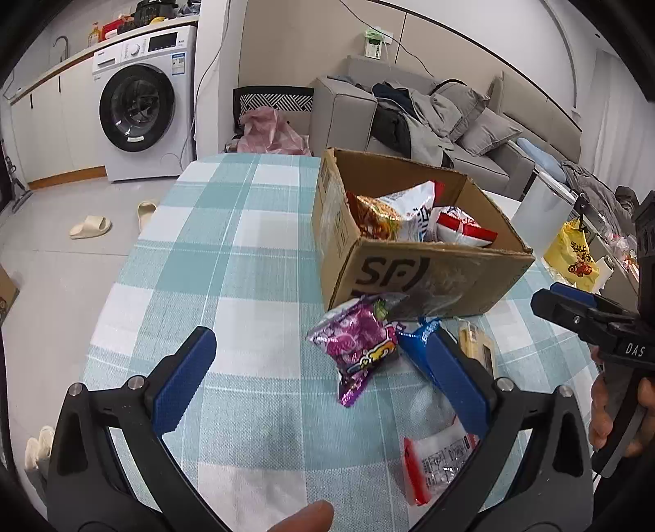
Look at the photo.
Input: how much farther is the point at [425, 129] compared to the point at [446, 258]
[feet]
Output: 3.4 ft
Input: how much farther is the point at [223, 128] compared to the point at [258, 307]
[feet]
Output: 4.0 ft
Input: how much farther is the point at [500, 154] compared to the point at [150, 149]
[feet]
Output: 0.7 ft
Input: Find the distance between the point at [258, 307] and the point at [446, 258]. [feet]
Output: 0.7 ft
